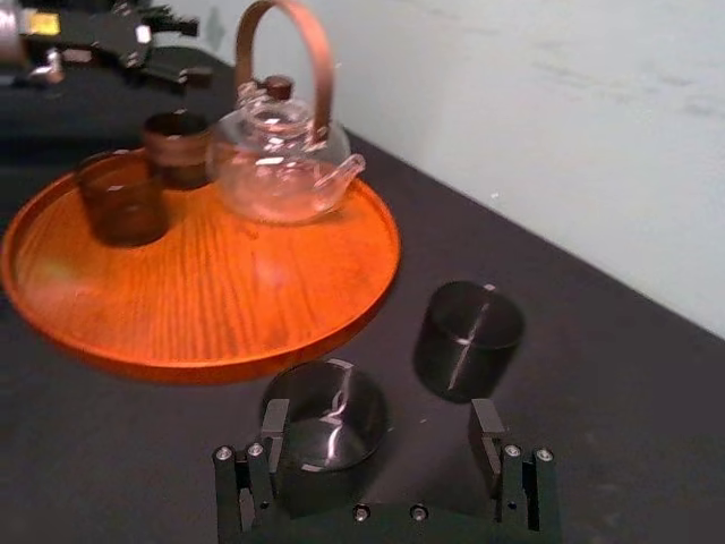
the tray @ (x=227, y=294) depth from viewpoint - 14 inches
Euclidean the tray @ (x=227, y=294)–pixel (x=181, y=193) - 7 inches
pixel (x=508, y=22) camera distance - 17 inches
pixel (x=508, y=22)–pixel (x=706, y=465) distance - 16 inches
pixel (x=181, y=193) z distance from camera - 18 inches
